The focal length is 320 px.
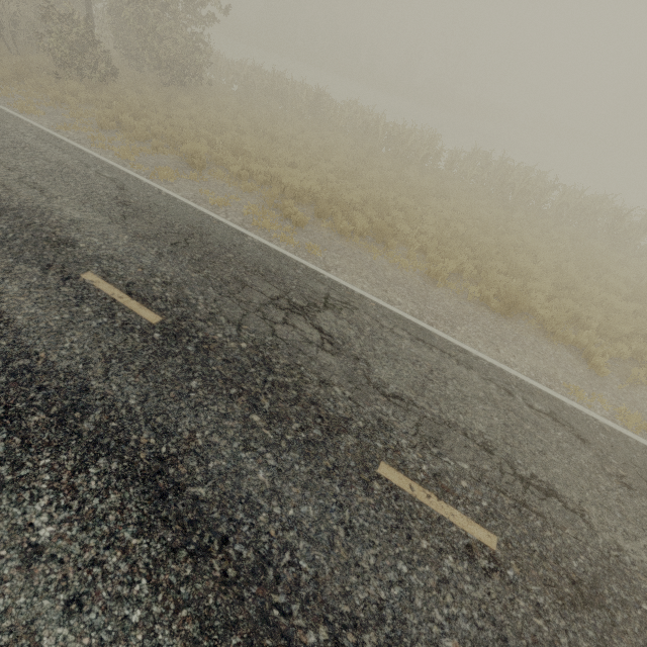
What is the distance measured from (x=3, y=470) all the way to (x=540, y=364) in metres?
9.18

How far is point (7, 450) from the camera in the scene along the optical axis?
358 centimetres

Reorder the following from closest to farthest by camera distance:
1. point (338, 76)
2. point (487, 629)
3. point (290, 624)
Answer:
point (290, 624) → point (487, 629) → point (338, 76)

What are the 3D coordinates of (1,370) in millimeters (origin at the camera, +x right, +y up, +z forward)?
(-4156, -607, 4176)

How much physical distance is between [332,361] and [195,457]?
8.37 feet

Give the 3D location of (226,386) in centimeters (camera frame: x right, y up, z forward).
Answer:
(-141, -92, 472)

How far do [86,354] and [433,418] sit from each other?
527cm

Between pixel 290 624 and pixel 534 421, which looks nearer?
pixel 290 624

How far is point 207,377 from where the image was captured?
15.6 feet

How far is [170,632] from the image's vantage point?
2.87m

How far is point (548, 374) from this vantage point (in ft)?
23.3

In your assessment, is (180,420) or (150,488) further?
(180,420)

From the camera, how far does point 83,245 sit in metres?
6.26

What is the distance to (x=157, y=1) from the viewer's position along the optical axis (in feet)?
48.2

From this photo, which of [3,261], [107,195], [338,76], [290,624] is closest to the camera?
[290,624]

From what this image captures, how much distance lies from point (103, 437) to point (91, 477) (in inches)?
18.3

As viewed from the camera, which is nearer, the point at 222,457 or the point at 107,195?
the point at 222,457

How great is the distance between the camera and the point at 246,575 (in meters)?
3.25

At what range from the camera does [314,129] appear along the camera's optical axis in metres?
17.4

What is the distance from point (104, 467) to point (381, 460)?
11.1 feet

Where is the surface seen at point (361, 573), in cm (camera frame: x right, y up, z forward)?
(41, -268, 346)

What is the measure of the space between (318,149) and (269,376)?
13.3 m

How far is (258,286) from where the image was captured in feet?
21.7
